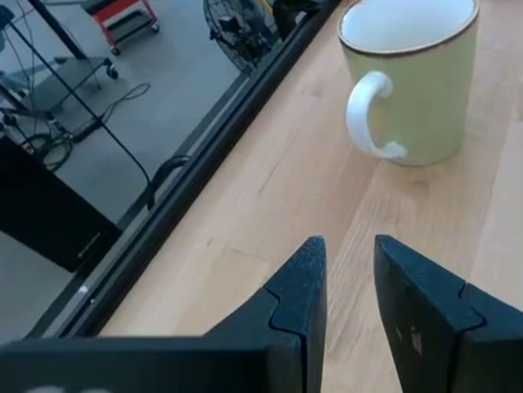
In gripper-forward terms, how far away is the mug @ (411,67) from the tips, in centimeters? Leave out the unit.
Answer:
15.8
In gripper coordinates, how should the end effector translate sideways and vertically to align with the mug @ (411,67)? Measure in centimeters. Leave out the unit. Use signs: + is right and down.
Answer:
[5.3, -3.8]
